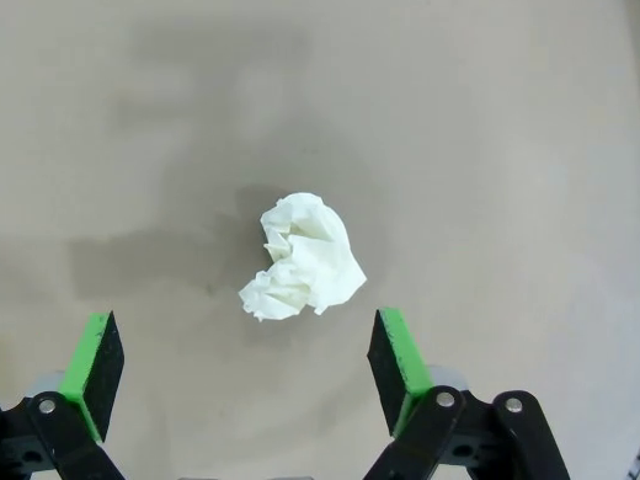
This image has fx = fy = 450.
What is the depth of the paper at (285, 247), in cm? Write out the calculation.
Actual size ≈ 4.5 cm
Endpoints: (270, 210), (309, 304)
Size in the image = √((309 − 270)² + (304 − 210)²) = 102 px
Distance = focal length × actual size / size in the image = 450 × 4.5 / 102 = 19.9 cm
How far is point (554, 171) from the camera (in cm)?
22.2
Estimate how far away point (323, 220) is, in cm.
18.7
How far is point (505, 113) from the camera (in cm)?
21.3
